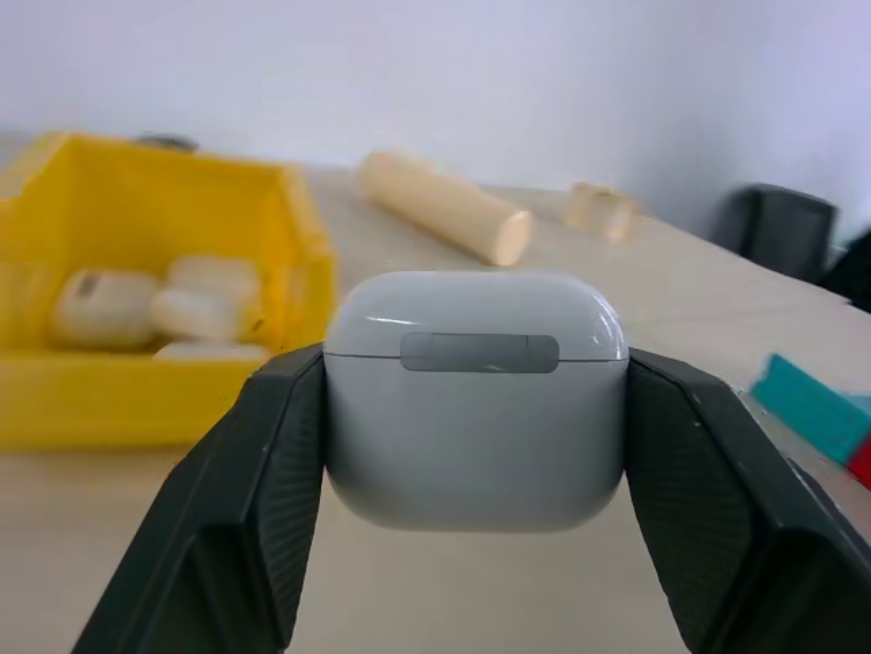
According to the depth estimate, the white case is 3.4 inches from the camera.
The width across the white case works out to 1.9 inches.
